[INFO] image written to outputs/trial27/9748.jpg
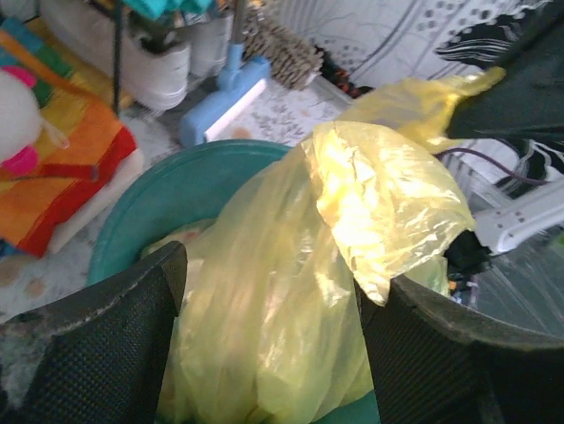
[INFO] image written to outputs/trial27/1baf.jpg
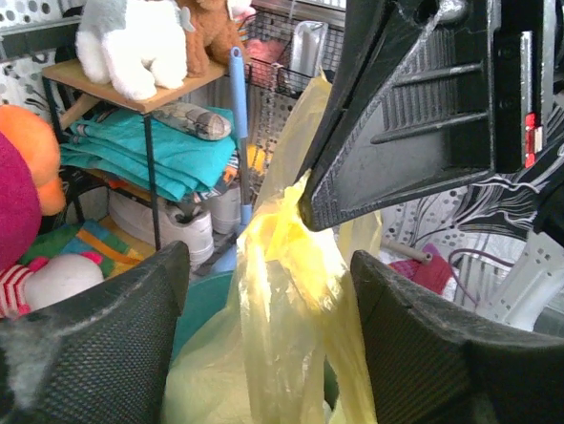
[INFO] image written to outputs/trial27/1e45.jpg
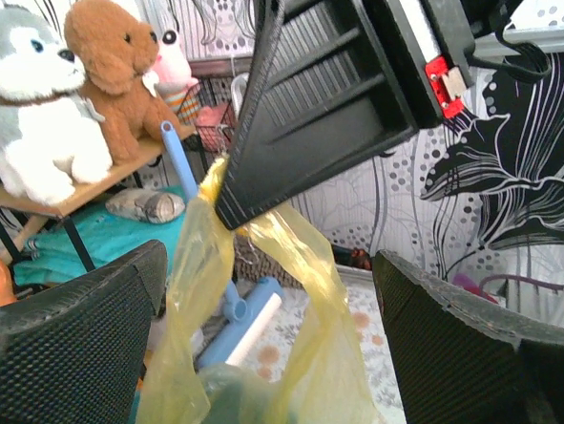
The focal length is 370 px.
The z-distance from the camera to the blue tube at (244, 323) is 0.675 m.
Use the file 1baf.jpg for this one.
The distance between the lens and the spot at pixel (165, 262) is 0.124 m.
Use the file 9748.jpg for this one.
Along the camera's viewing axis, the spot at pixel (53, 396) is 0.063 m out.
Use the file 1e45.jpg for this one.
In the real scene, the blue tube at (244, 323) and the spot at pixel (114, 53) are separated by 0.481 m, point to point.
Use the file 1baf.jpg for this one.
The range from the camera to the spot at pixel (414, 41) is 0.122 m.
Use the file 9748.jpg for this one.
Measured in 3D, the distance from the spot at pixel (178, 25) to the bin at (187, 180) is 0.259 m.
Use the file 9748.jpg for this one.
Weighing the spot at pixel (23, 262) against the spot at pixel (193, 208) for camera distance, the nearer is the spot at pixel (193, 208).
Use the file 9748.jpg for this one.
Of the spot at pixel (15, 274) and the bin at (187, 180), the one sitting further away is the spot at pixel (15, 274).
